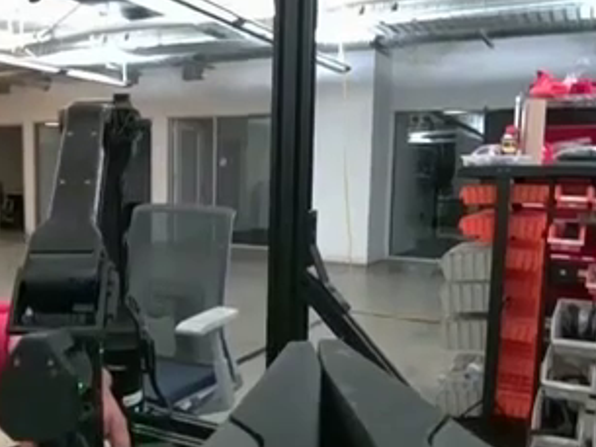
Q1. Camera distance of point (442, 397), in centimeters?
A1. 286.4cm.

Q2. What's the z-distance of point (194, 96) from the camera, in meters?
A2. 5.504m.

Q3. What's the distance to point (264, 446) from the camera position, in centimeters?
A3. 6.5cm.

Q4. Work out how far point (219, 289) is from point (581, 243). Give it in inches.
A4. 48.8in.

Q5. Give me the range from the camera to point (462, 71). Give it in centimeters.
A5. 551.3cm.

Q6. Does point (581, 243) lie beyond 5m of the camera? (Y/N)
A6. N.

